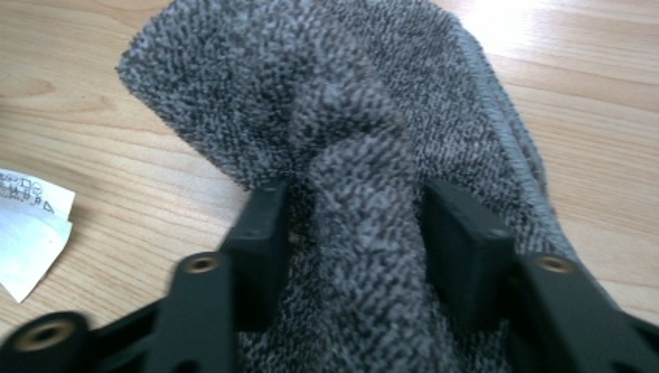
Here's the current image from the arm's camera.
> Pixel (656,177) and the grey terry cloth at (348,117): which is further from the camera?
pixel (656,177)
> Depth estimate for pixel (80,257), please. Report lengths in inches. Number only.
5.0
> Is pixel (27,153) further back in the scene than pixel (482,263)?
Yes.
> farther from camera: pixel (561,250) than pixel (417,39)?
No.
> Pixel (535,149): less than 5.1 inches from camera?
Yes.
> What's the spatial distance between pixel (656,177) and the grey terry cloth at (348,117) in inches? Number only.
4.7
